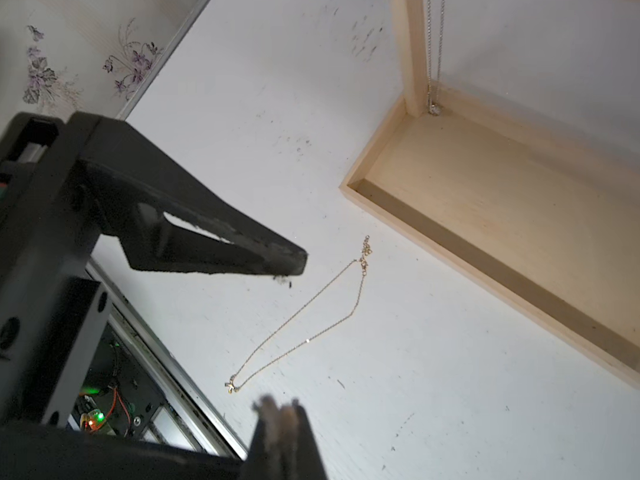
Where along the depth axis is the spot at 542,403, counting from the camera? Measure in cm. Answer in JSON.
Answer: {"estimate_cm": 39.2}
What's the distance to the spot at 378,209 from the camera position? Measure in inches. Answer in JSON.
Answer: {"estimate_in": 17.0}
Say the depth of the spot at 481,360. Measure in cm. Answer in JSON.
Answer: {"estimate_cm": 40.9}
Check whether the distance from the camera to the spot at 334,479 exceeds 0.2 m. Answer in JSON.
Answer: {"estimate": true}
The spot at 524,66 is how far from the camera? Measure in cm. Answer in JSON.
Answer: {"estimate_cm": 45.3}
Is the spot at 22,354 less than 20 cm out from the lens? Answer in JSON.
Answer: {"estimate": true}
